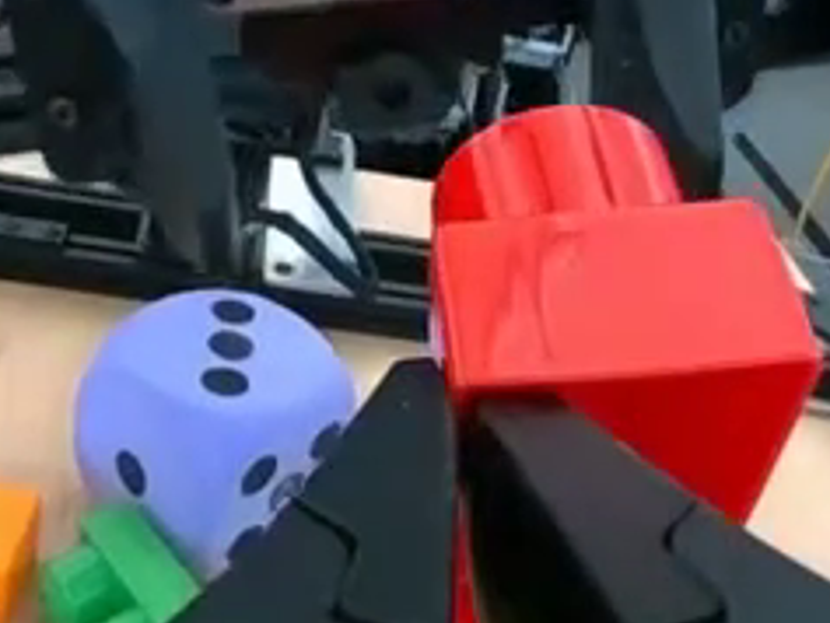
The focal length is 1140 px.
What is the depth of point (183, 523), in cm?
38.8
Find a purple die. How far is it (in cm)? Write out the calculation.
Location: (218, 390)
Endpoints: (138, 503), (278, 310)
Apparent size = √((278 − 138)² + (503 − 310)²) = 238 px
Physical size ≈ 8.6 cm
Distance = focal length × physical size ÷ apparent size = 1140 × 8.6 ÷ 238 = 41.2 cm
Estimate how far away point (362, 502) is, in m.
0.07
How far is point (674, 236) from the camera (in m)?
0.10
